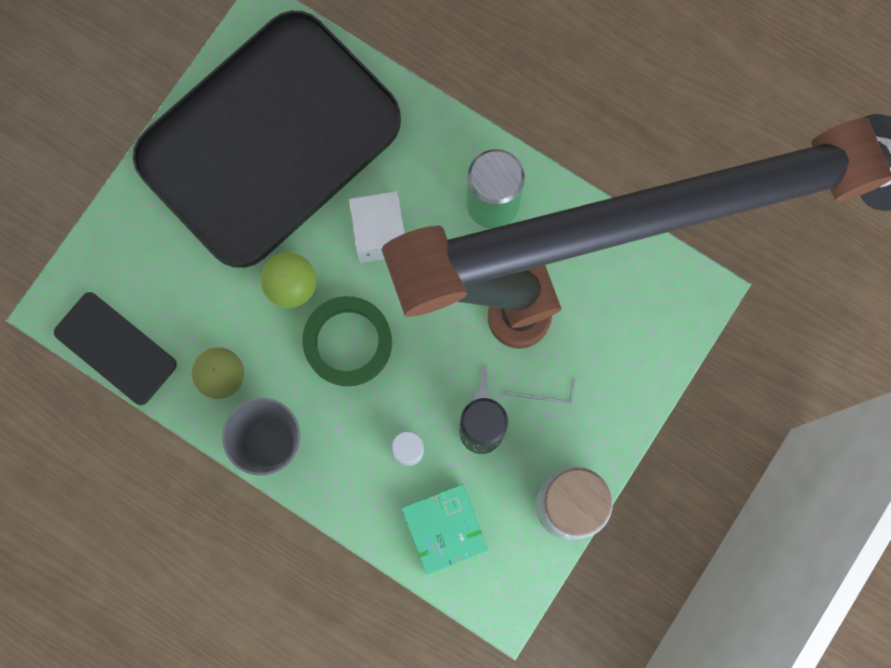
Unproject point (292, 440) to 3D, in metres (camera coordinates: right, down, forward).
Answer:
(-0.184, 0.128, 1.595)

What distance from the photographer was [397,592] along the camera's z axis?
85.83 inches

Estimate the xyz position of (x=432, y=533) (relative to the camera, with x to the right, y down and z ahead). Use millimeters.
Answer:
(-16, 233, 1552)

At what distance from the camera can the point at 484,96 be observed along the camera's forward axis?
2322 mm

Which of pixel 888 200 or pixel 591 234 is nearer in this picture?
pixel 591 234

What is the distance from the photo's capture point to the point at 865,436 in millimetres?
1706

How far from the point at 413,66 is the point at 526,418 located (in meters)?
0.940

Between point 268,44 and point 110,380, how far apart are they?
467mm

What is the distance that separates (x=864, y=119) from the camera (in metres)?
1.292

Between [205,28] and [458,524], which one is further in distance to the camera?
[205,28]

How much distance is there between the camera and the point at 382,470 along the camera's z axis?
159.3cm

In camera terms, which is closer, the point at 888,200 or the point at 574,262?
the point at 888,200

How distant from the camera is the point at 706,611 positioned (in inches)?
77.61

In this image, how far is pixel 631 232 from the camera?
1219 millimetres

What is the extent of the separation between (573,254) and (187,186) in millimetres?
630

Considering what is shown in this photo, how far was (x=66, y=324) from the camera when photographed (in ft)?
5.298

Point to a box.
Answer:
(375, 224)

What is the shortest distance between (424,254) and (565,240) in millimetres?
135

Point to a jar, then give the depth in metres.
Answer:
[574,504], 1.466 metres
